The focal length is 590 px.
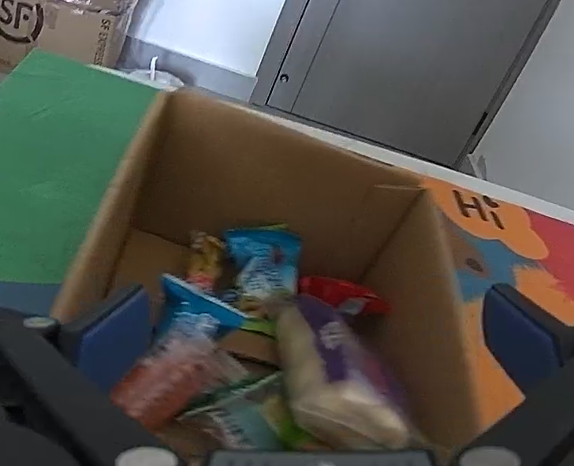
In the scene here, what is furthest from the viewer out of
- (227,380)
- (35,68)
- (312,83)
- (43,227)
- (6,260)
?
(312,83)

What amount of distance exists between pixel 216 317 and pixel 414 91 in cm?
188.2

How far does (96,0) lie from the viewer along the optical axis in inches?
57.99

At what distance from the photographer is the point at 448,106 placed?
2055mm

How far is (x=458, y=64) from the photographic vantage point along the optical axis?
1944 millimetres

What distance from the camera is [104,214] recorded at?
0.209 meters

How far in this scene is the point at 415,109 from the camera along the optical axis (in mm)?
2062

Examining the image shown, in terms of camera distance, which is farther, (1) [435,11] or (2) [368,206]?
(1) [435,11]

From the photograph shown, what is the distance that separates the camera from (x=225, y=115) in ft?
0.972

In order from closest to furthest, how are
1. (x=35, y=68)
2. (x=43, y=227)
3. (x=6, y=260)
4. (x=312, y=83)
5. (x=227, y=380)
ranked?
(x=227, y=380), (x=6, y=260), (x=43, y=227), (x=35, y=68), (x=312, y=83)

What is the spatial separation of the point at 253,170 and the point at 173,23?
170.8 cm

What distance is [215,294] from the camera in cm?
30.9

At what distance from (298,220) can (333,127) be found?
181.9 centimetres

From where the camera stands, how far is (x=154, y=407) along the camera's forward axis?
23.4 cm

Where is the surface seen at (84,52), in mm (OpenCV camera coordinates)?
(-598, -511, 1586)

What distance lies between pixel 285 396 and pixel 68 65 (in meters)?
0.350

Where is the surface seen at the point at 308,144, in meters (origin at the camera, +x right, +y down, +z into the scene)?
(0.011, -0.046, 0.305)

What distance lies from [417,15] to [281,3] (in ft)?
1.501

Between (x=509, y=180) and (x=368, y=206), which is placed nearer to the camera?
(x=368, y=206)

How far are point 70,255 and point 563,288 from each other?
1.330 feet

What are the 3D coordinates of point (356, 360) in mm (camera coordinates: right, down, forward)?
(27, 51, 230)

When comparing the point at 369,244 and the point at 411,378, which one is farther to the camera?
the point at 369,244

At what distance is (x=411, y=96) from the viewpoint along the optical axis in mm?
2029
